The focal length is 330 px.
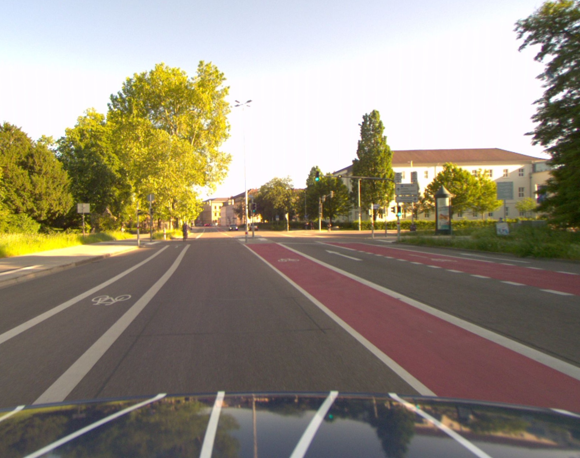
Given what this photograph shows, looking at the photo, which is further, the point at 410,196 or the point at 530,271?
the point at 410,196

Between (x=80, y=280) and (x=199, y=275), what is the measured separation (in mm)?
3813

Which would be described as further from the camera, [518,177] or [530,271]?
[518,177]

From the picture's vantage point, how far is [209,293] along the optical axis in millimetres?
7674

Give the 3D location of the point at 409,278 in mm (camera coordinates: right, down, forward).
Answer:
(3071, 1344, 10021)

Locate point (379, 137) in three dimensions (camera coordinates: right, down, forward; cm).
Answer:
(1486, -1630, 6413)

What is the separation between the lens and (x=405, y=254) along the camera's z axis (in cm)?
1771

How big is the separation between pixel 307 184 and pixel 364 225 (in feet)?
68.4

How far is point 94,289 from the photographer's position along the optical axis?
8155 millimetres

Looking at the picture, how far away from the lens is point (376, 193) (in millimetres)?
61942

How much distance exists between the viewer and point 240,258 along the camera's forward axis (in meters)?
14.7

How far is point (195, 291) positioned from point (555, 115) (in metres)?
26.7

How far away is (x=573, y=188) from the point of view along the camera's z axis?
24.0 metres

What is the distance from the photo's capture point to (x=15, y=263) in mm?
12570

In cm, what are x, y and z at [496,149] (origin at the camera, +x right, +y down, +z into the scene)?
(4361, -1753, 8474)

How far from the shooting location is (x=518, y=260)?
1703 centimetres

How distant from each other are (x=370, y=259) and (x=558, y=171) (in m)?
21.4

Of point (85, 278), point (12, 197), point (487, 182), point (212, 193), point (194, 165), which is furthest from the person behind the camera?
point (487, 182)

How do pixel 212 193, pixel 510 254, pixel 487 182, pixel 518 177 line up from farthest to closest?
1. pixel 518 177
2. pixel 487 182
3. pixel 212 193
4. pixel 510 254

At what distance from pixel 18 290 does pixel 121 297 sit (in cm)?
367

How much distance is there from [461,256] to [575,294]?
364 inches

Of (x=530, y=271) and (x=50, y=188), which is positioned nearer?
(x=530, y=271)

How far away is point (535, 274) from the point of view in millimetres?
11854
